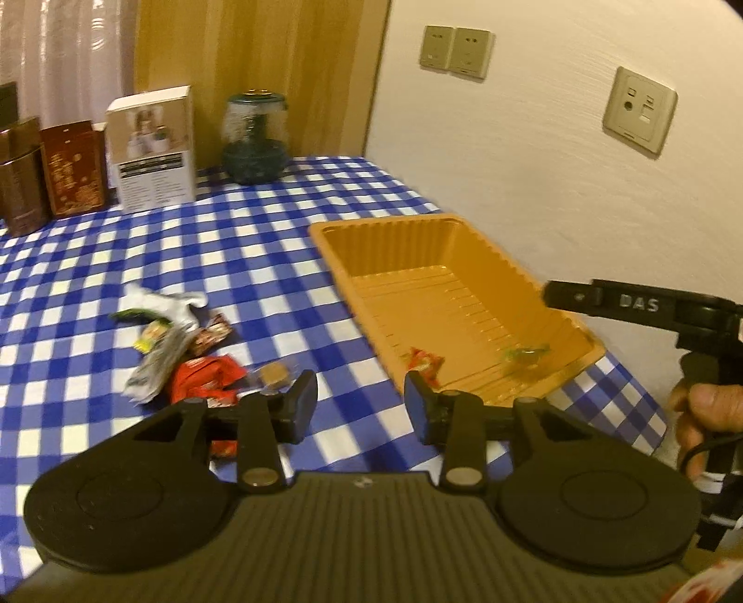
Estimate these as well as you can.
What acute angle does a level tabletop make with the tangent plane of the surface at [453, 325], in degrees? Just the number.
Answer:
0
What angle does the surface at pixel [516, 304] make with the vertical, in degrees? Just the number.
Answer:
12
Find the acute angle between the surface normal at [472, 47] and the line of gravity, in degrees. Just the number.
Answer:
88
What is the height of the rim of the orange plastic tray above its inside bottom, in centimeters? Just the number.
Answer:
6.3
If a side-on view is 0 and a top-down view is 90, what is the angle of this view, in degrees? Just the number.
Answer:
40
